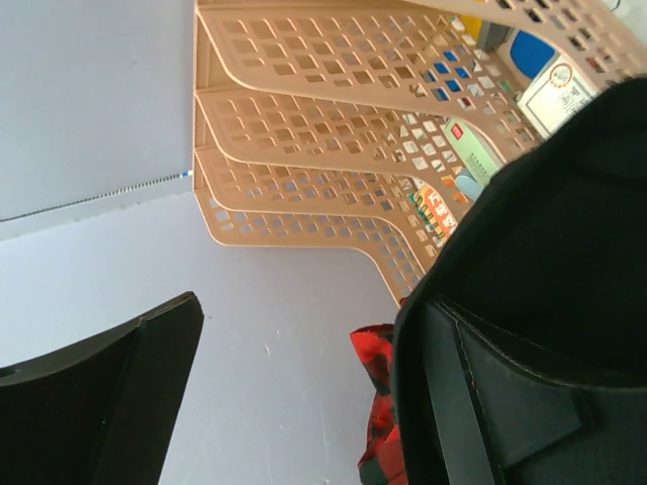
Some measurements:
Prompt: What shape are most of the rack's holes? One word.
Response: Square

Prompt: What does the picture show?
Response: A peach perforated plastic rack holding colourful packages, seen next to a pale surface with dark objects in the foreground.

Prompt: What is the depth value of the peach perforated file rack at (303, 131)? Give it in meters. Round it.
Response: 0.37 metres

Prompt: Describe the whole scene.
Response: A peach plastic rack with rows of holes extends from the top of the view, with several colourful packages inside it. Dark gripper-like parts fill the lower left and the right side, and a piece of red and black cloth shows near the bottom. The background is a plain, pale grey surface with a thin dark line across the left side.

